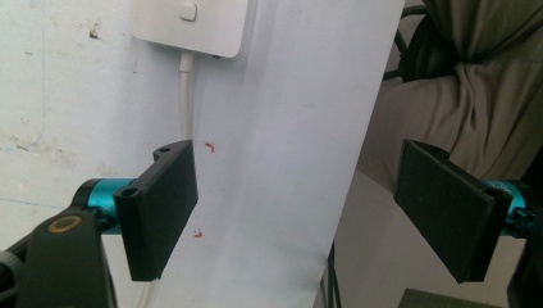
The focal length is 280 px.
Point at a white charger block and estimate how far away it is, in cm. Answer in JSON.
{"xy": [195, 25], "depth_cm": 21.0}
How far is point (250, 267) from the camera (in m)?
0.304
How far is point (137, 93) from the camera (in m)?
0.250
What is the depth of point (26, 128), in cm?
25.3
